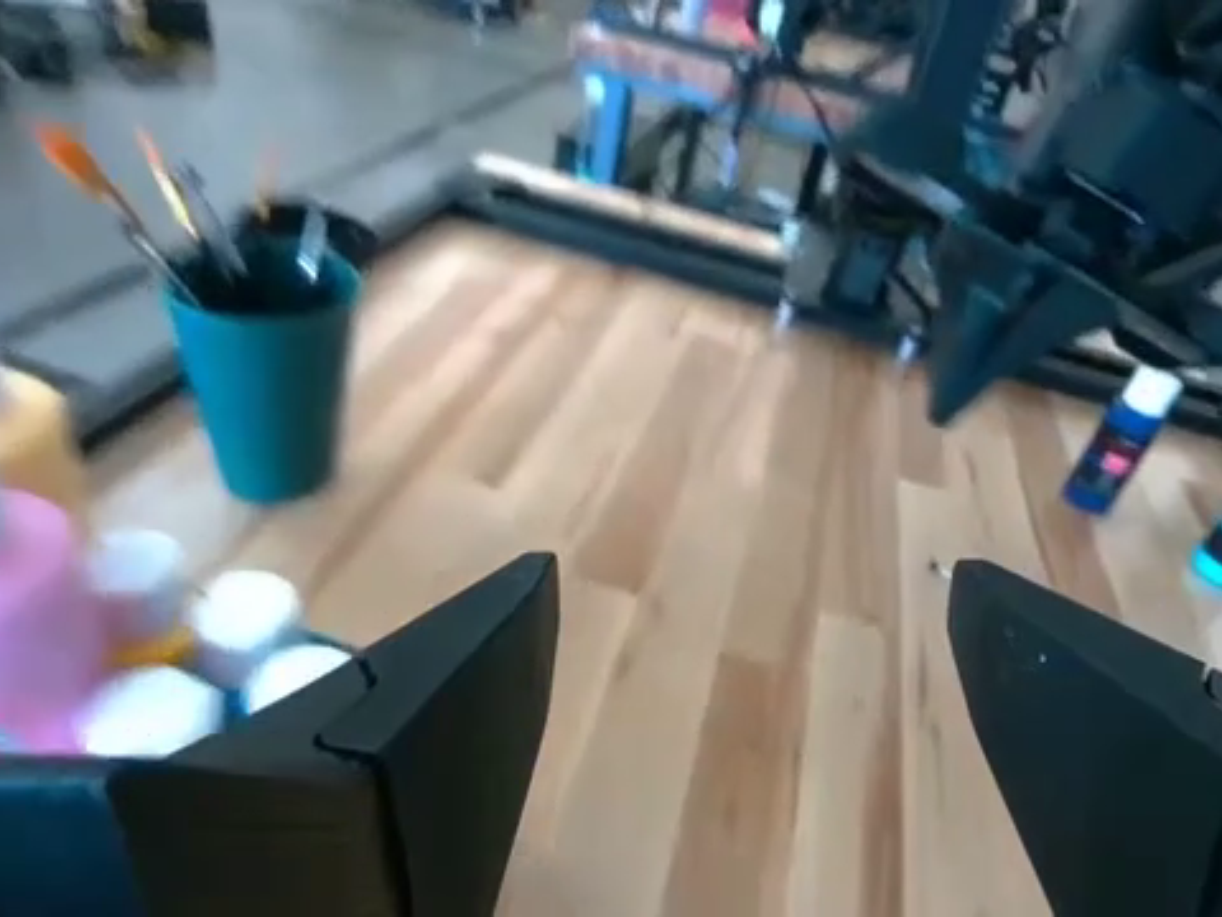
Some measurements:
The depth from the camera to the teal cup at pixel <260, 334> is 34.0 centimeters.
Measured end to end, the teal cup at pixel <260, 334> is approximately 12.5 centimeters.
